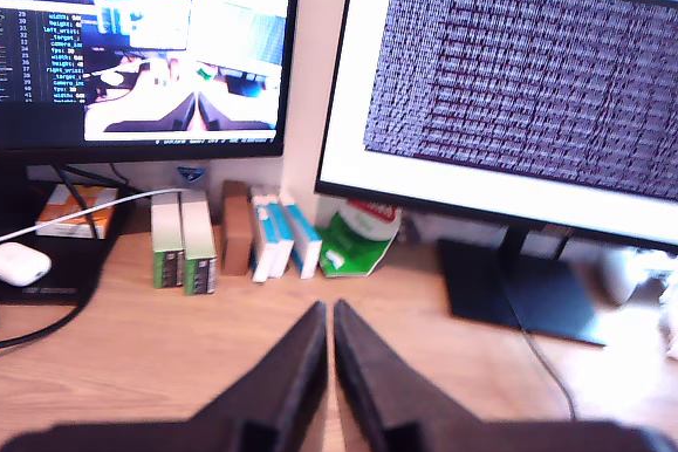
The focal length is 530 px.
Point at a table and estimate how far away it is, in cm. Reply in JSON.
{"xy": [162, 347], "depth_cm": 51.0}
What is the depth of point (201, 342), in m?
0.524
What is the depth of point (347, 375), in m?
0.103
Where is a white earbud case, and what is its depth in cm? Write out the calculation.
Pixel: (14, 261)
Edges: (6, 282), (23, 244)
Size in pixels = √((23 − 6)² + (282 − 244)²) = 42 px
True size ≈ 4.4 cm
Depth = focal length × true size ÷ size in pixels = 530 × 4.4 ÷ 42 = 55.5 cm
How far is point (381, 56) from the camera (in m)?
0.550
